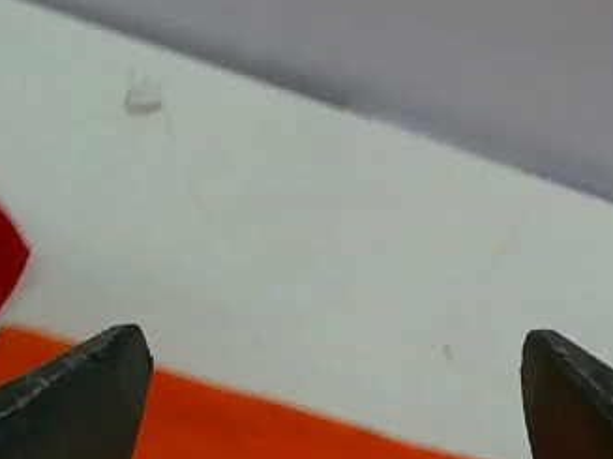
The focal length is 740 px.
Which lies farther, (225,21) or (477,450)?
(225,21)

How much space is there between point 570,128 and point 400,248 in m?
0.154

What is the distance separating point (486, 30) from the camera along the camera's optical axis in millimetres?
470

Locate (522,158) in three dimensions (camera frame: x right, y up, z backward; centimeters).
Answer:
(16.8, 5.5, -56.4)

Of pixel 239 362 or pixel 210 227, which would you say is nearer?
pixel 239 362

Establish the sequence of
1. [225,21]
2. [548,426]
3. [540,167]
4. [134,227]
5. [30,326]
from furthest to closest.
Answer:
[540,167]
[225,21]
[134,227]
[30,326]
[548,426]

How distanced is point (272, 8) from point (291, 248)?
16.0 centimetres

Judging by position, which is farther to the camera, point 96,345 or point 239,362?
point 239,362

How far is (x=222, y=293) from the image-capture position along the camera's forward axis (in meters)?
0.460

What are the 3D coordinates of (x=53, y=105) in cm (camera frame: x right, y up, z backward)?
(-16.6, 8.1, -49.9)

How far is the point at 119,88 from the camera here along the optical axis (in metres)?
0.518

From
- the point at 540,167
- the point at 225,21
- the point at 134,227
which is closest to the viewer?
the point at 134,227

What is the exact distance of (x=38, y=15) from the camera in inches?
20.99

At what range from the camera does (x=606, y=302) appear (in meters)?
0.528

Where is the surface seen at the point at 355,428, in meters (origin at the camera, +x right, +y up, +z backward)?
(0.029, -0.119, -0.434)

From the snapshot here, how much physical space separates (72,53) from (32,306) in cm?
19.1

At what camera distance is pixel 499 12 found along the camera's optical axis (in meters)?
0.455

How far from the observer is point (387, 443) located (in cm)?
43.3

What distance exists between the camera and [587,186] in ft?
1.875

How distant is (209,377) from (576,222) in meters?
0.311

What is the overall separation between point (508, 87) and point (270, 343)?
24.0cm

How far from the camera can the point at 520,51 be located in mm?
477

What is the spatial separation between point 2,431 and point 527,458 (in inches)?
16.41
